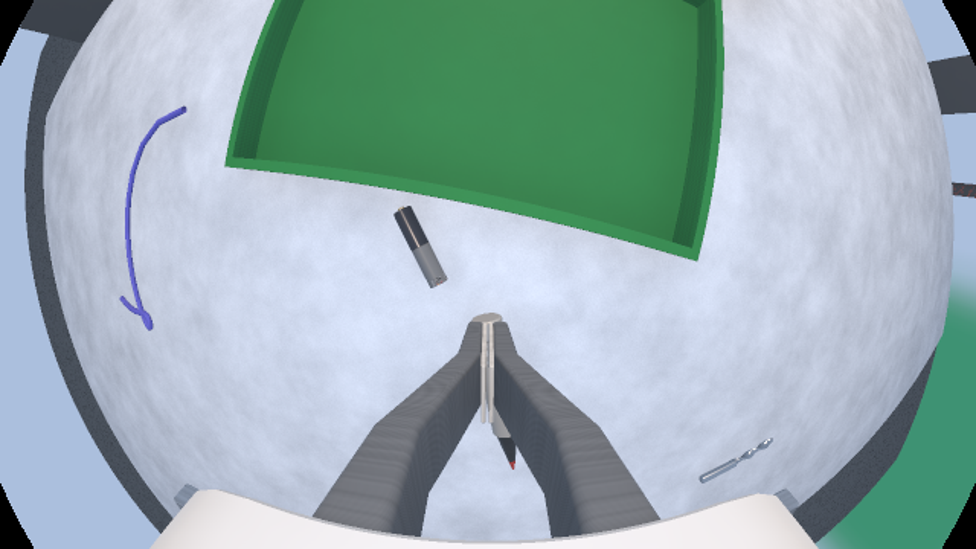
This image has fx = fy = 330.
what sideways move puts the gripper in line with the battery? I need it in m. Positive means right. -0.035
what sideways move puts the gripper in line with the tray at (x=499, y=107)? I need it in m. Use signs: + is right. 0.006
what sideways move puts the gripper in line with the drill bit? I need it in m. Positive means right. 0.219
